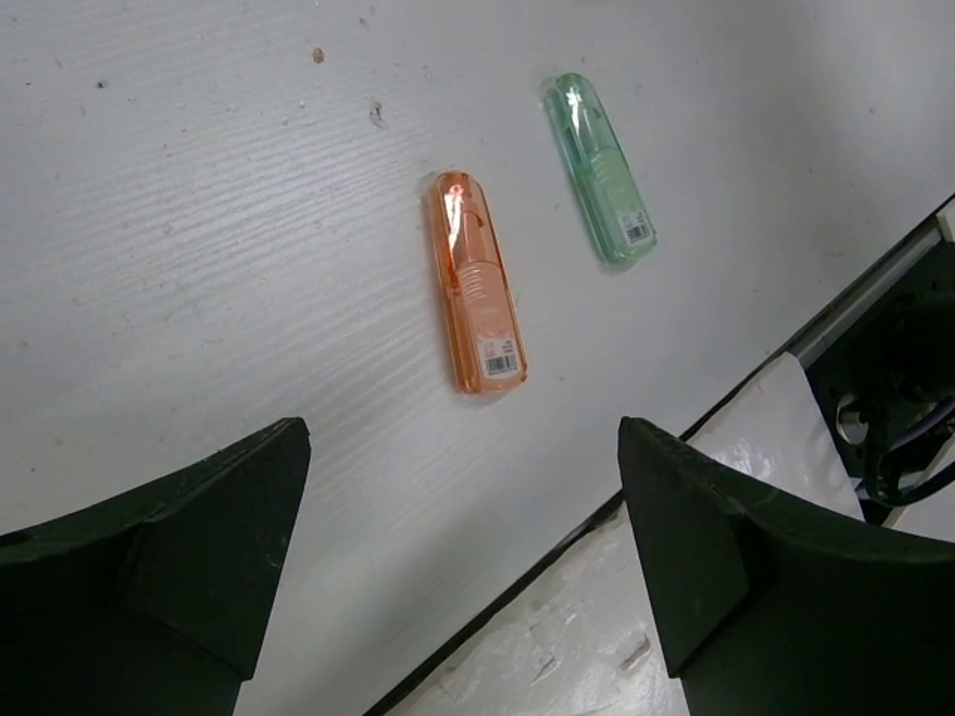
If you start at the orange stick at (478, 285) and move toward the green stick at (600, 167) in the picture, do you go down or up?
Up
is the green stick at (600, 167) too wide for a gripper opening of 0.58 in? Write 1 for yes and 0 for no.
1
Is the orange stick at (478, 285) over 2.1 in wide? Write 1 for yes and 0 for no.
0
